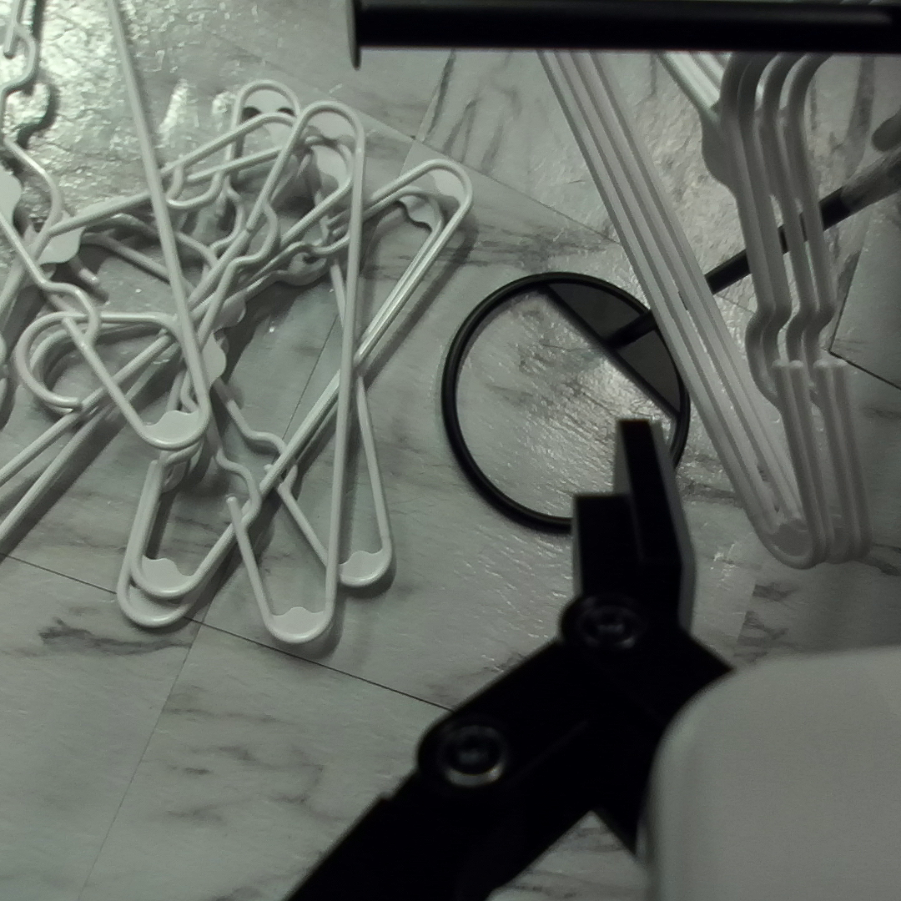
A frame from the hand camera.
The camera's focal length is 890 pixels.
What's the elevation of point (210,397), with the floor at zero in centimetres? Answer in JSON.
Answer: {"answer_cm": 1.5}
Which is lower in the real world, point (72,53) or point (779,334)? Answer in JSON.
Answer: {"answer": "point (72,53)"}
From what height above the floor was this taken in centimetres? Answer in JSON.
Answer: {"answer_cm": 50.8}
